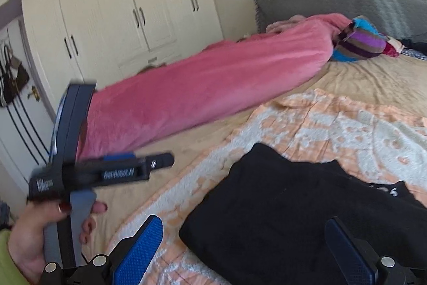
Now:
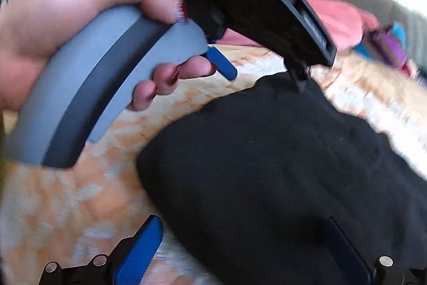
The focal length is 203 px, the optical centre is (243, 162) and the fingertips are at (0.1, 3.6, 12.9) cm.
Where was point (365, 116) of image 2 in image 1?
[327, 147]
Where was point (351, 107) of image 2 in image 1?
[315, 143]
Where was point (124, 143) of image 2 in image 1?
[170, 224]
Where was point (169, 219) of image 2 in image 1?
[202, 258]
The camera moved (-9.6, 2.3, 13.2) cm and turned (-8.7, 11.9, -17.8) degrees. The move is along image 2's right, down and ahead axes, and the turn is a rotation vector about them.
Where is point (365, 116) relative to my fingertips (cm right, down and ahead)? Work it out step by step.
In image 1: (327, 147)
Lens distortion: too large to triangulate
Depth ≈ 27.9 cm
Right of the camera ≈ 19.6 cm
Down from the camera ≈ -7.5 cm
Offset = (right, down, depth) − fingertips = (19.6, -7.5, 27.9) − (0.1, 3.6, 12.9) = (19.5, -11.1, 15.0) cm
Would closing now pinch that exact spot? no
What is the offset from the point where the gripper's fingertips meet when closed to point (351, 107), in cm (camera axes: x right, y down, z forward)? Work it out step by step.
In image 1: (315, 143)
Lens distortion: too large to triangulate
Depth ≈ 28.6 cm
Right of the camera ≈ 17.4 cm
Down from the camera ≈ -8.9 cm
Offset = (right, down, depth) − fingertips = (17.4, -8.9, 28.6) − (0.1, 3.6, 12.9) = (17.3, -12.5, 15.7) cm
Would closing now pinch that exact spot? no
